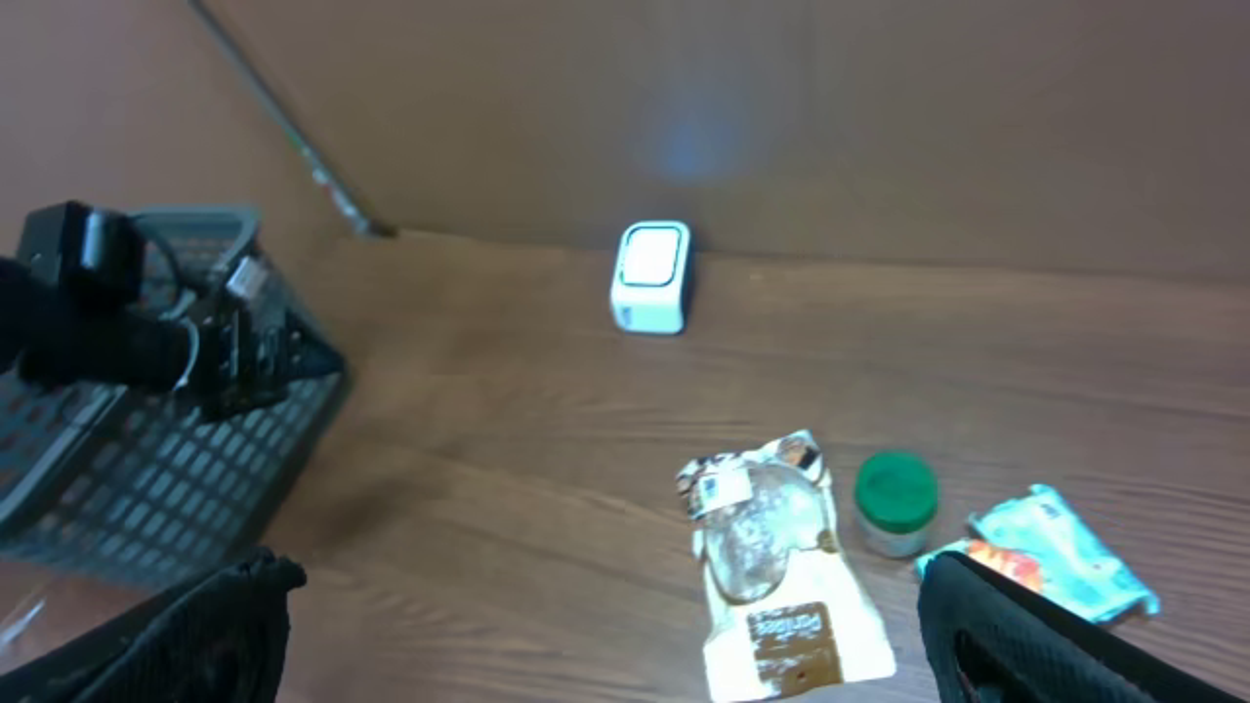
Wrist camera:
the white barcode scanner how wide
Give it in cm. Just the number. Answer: 9.5
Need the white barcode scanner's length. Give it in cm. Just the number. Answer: 14.3
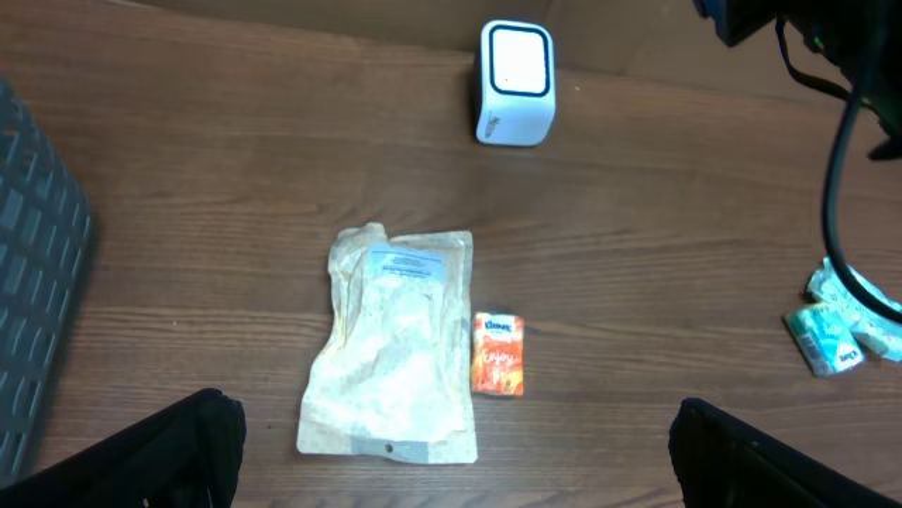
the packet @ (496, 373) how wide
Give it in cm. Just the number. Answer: 4.7
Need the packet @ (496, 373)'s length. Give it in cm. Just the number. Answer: 7.4
